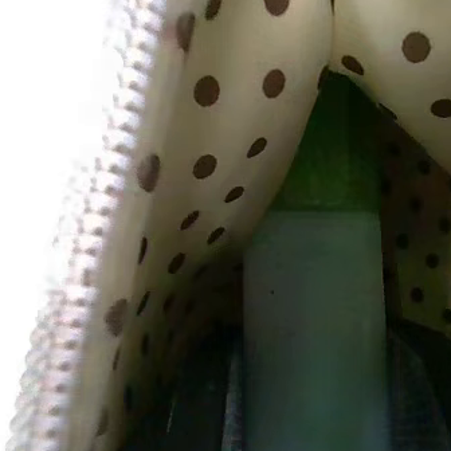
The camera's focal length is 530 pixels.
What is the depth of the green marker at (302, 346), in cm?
8.4
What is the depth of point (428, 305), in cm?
9.9
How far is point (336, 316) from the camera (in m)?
0.086
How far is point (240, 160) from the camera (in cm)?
6.8
